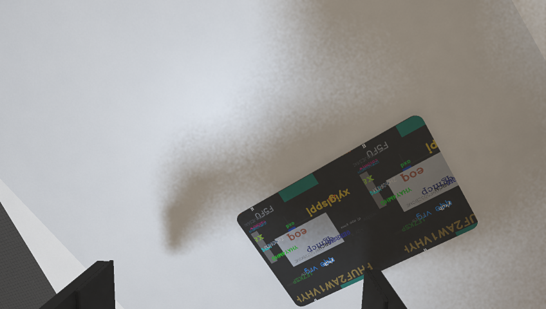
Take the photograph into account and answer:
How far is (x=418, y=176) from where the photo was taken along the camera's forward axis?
116mm

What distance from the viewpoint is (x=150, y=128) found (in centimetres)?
12.3

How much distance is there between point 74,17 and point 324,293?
15.5 centimetres

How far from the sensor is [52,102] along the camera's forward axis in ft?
0.407

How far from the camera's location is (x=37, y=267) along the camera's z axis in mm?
1025

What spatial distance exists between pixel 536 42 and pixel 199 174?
13.3 cm

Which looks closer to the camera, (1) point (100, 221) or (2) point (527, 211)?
(2) point (527, 211)

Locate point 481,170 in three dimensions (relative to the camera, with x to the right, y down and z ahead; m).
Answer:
(0.081, 0.006, 0.114)

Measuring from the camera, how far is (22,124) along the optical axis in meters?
0.128

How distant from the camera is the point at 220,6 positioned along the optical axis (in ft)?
0.355

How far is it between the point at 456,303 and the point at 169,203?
0.135 meters

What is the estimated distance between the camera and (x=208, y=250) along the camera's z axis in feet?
0.443

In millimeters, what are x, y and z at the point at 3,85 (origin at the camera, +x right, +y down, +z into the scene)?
(-114, -29, 124)

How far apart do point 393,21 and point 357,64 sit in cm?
1.8

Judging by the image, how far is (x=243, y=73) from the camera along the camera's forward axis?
0.113 meters

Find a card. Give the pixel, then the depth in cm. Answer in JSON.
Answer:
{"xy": [359, 214], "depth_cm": 12.3}

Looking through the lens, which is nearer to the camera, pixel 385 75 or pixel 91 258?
pixel 385 75
